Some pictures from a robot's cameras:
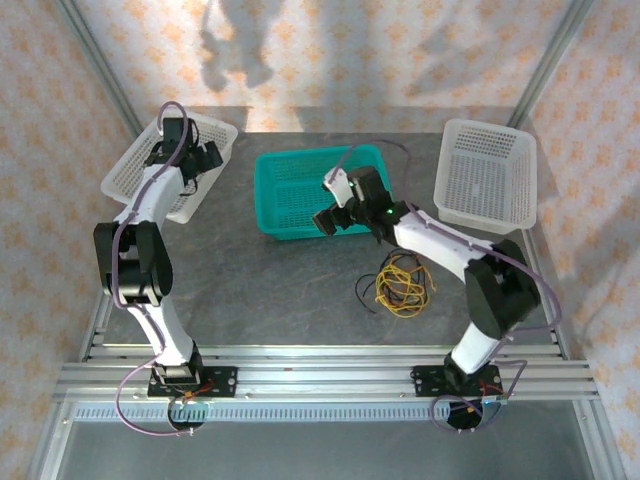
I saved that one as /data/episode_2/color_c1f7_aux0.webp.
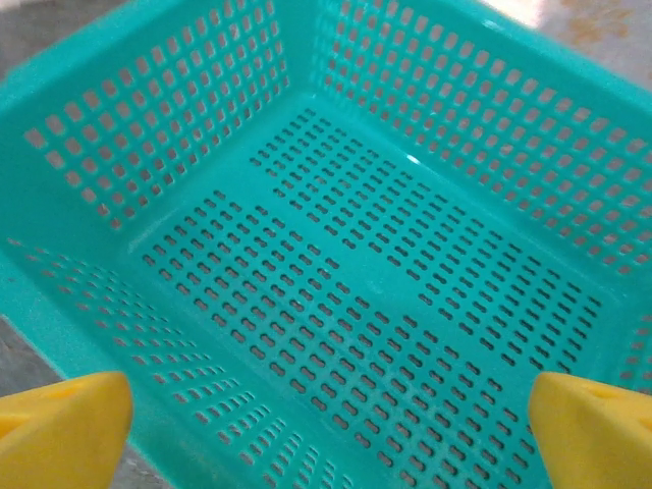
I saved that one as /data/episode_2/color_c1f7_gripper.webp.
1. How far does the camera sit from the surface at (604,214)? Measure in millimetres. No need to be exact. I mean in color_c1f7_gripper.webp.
237 mm
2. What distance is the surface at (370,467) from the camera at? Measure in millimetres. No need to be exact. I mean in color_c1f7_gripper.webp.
211 mm
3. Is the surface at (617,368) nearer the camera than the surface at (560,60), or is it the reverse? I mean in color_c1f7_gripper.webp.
the surface at (560,60)
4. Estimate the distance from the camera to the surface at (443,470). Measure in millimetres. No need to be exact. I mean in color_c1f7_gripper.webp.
215 mm
